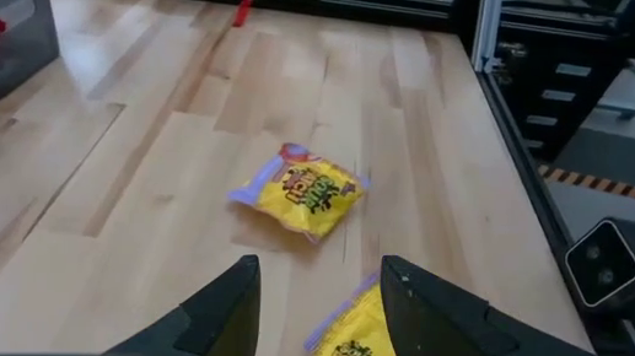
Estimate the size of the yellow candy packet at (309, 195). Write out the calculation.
Real size: about 6.9 cm
Edges: (260, 169), (343, 214)
Size in the image = sqrt((343 - 260)^2 + (214 - 169)^2) = 94 px
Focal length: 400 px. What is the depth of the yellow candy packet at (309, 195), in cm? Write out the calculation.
Depth = focal length * real size / size in the image = 400 * 6.9 / 94 = 29.4 cm
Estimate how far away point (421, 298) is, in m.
0.08
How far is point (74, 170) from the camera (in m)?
0.30
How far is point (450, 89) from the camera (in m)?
0.44
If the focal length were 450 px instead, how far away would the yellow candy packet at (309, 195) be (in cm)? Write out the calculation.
Depth = focal length * real size / size in the image = 450 * 6.9 / 94 = 33.0 cm
